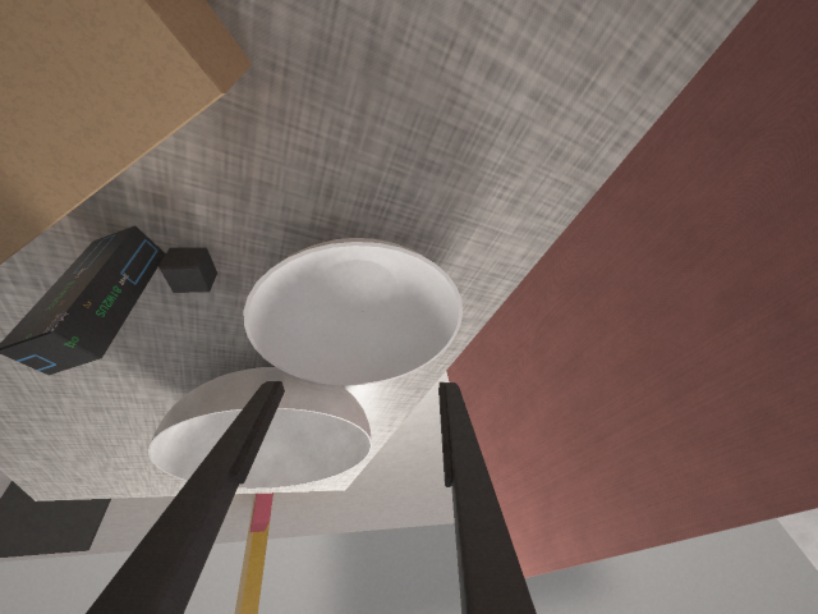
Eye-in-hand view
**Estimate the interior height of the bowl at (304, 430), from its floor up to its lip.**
7.2 centimetres

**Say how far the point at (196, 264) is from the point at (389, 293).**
15.1 centimetres

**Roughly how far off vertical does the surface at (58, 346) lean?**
89 deg

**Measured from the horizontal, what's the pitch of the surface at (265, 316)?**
58 deg

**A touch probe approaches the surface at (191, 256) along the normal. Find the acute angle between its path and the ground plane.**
0 deg

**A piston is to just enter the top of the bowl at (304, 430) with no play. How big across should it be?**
21.5 centimetres

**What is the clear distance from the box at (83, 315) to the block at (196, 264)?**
0.5 centimetres

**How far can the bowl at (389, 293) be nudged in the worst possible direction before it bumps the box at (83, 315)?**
6.2 centimetres

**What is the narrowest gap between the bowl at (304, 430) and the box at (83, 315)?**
10.6 centimetres

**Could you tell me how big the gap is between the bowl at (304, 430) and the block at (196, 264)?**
9.4 centimetres

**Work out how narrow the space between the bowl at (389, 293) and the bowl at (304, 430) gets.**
0.8 centimetres

